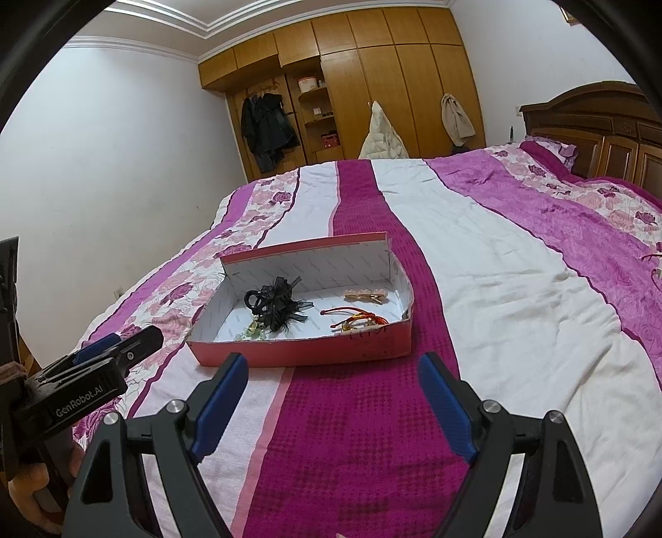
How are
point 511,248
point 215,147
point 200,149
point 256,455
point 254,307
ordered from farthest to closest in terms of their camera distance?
point 215,147, point 200,149, point 511,248, point 254,307, point 256,455

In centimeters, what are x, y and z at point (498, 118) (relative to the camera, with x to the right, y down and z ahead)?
(158.0, -159.2, 160.3)

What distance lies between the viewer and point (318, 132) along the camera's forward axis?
264.9 cm

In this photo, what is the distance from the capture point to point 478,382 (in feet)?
0.653

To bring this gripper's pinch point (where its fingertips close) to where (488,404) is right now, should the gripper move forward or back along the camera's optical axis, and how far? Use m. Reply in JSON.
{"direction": "back", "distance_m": 0.061}

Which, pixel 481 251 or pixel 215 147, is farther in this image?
pixel 215 147

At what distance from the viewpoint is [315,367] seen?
27.2cm

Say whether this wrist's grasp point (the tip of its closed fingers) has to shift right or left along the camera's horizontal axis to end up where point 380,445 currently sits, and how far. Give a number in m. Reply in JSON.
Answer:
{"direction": "right", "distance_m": 0.039}

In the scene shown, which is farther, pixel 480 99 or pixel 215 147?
pixel 215 147

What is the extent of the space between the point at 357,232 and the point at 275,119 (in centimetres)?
280.0

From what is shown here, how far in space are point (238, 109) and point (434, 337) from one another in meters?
3.616

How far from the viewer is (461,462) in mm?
141

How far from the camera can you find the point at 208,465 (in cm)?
17.5

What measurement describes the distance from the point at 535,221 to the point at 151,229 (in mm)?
2238

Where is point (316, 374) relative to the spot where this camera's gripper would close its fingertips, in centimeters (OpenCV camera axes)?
(-1.7, 5.8, 13.3)

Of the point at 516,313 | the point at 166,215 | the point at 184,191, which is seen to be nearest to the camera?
the point at 516,313

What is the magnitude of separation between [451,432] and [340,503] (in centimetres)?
13.3

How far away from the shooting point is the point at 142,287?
0.626m

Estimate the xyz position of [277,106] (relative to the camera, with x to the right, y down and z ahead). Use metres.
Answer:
(-0.655, -2.211, 2.478)

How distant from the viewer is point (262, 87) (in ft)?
7.936

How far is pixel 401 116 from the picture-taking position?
6.818ft

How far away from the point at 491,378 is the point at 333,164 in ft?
4.157

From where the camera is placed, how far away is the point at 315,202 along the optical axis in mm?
987

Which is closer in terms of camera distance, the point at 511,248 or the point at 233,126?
the point at 511,248

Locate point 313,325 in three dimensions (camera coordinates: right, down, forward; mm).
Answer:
(-24, 51, 332)

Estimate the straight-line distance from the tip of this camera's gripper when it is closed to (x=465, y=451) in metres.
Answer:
0.083

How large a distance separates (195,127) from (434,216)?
267.8 centimetres
